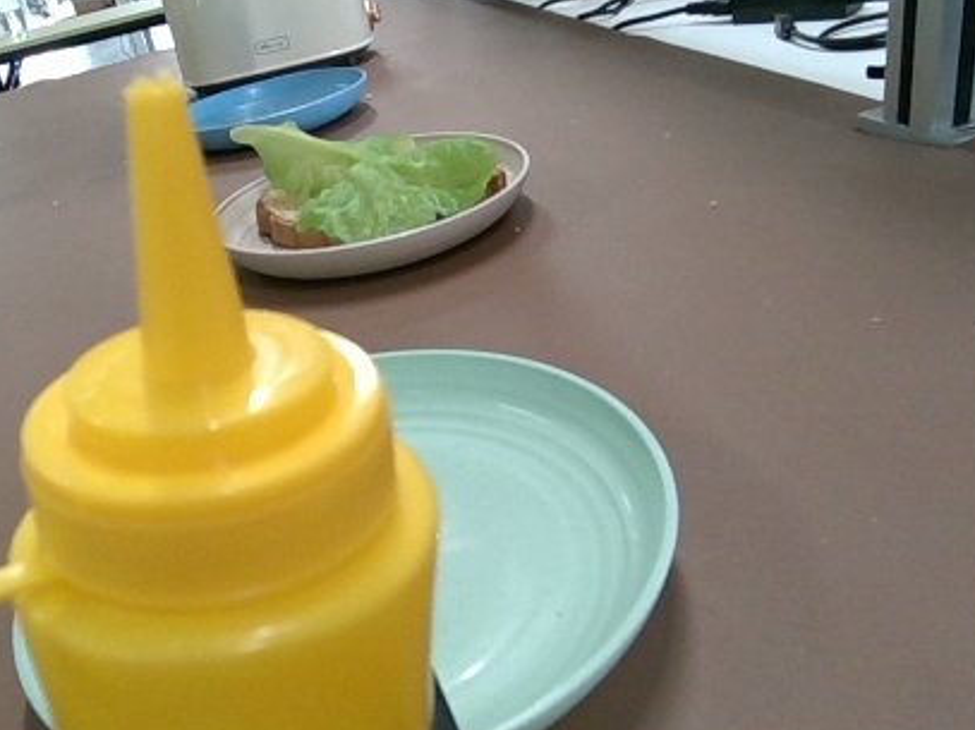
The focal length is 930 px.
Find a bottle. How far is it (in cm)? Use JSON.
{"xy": [223, 544], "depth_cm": 7.8}
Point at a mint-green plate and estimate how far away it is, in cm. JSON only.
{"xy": [559, 496], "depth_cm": 29.5}
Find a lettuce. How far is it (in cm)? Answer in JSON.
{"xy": [384, 185], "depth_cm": 51.6}
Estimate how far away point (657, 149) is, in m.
0.593
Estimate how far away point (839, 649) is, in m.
0.231
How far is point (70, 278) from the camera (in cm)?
60.9
